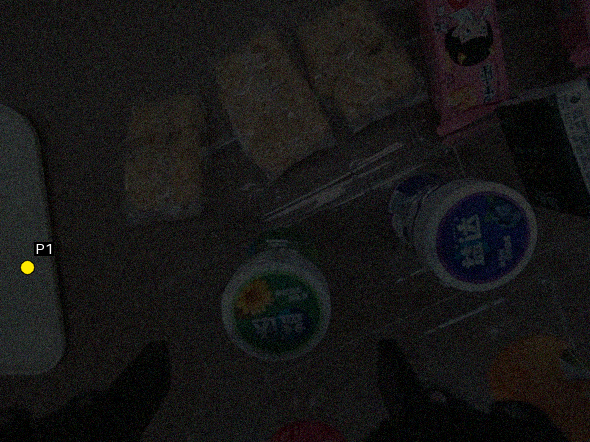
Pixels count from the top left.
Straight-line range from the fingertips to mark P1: 32 cm.
